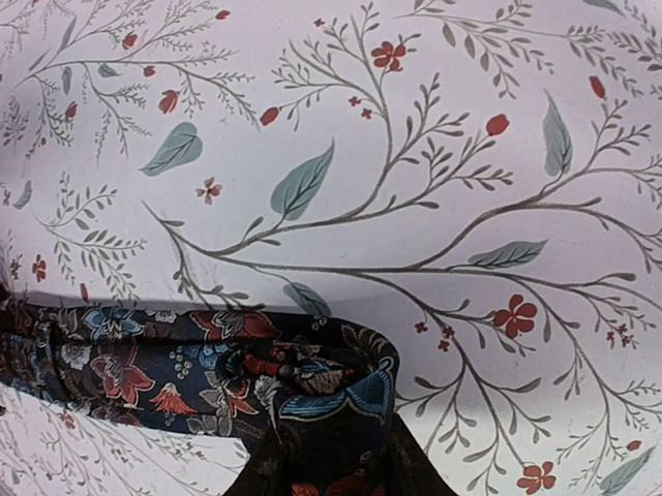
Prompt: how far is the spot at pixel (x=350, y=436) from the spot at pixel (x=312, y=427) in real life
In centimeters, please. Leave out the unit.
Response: 0.9

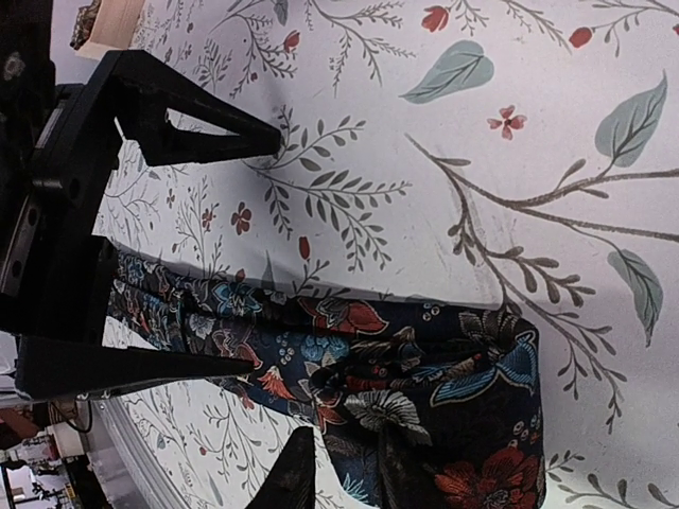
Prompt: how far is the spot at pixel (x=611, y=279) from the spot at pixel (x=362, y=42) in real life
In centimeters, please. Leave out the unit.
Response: 12.4

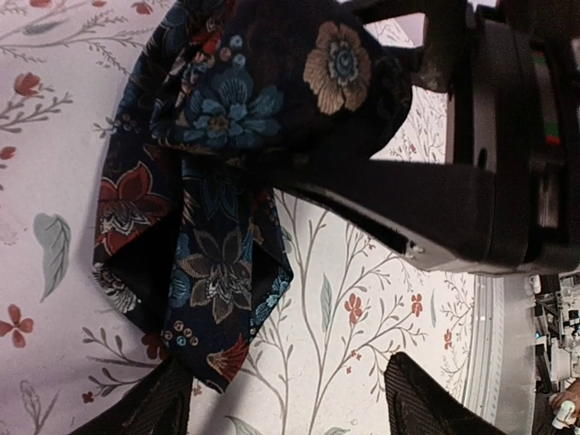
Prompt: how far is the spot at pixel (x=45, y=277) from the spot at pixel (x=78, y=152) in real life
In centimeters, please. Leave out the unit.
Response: 4.6

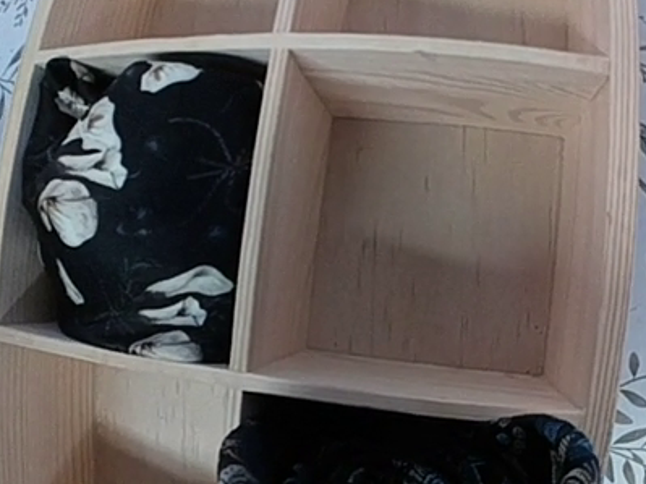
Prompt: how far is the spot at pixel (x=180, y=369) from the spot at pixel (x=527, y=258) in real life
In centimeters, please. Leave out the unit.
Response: 9.9

